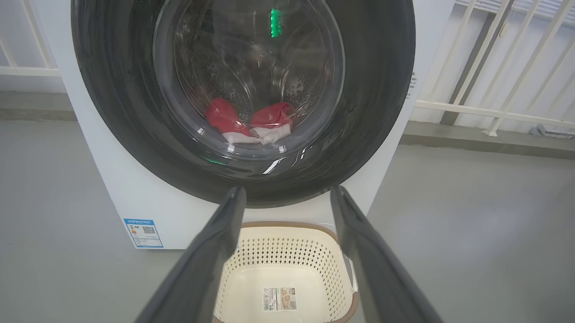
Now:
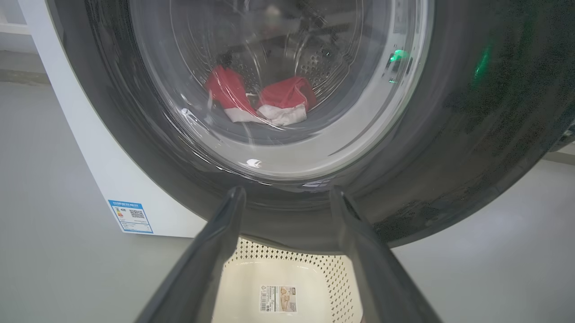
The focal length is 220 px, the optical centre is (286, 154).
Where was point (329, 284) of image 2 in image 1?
[325, 283]
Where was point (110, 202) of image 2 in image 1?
[125, 220]
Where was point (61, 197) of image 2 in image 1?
[76, 221]
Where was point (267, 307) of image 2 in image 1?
[269, 307]
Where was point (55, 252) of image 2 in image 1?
[75, 270]
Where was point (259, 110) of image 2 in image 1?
[251, 132]
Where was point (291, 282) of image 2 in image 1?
[290, 284]
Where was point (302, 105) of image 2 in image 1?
[287, 125]
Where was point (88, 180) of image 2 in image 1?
[100, 204]
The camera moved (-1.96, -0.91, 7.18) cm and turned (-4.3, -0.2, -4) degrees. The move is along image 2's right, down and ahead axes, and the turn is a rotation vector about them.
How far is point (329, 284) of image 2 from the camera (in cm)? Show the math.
Match in image 1: (325, 283)
Lens distortion: small
With the camera's turn undone = (325, 283) rotated by (4.3, 0.2, 4) degrees = (316, 264)
Parallax in y = 264 - 284 = -20 px
Pixels from centre = 264 - 154 = 110 px
Depth = (focal length * move down - pixels from centre * move ahead) / parallax = (220 * (-0.91) - 110 * 7.18) / (-20) = (-200.2 - 789.8) / (-20) = -990 / (-20) = 49.5 cm
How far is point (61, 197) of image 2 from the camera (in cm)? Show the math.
Match in image 1: (76, 221)
Lens distortion: too large to triangulate
Depth ≈ 59.4 cm
